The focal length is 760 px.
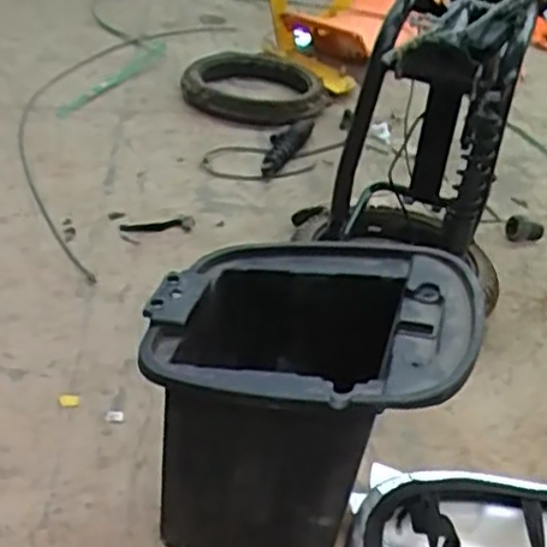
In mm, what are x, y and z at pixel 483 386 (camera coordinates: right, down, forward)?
(317, 170, 1127)

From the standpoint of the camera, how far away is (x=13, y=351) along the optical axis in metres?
1.040

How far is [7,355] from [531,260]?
0.938 metres

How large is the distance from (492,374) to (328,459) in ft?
1.802

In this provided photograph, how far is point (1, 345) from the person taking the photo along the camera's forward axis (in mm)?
1046

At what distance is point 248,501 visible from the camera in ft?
2.442

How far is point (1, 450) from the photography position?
927 mm

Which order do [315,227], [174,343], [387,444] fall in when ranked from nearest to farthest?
1. [174,343]
2. [387,444]
3. [315,227]

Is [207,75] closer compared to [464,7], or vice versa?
[464,7]

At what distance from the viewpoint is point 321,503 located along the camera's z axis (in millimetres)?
722

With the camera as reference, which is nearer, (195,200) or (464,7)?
(464,7)

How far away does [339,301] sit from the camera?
0.784m

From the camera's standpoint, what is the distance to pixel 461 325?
0.668 metres

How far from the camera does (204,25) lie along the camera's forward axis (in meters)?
1.987

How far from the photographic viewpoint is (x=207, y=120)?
160.9cm

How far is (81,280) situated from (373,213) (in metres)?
0.530

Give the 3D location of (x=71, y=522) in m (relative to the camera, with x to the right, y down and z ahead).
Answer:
(-0.230, 0.283, 0.864)

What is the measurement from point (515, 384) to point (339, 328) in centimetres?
46.5

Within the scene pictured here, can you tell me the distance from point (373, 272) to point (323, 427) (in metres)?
0.194

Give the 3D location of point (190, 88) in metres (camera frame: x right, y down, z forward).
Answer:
(-0.175, -0.392, 1.619)

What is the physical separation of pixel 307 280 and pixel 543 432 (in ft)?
1.650

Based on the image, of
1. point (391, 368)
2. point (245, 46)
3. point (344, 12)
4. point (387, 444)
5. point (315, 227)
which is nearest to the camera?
point (391, 368)

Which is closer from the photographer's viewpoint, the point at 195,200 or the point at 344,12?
the point at 195,200
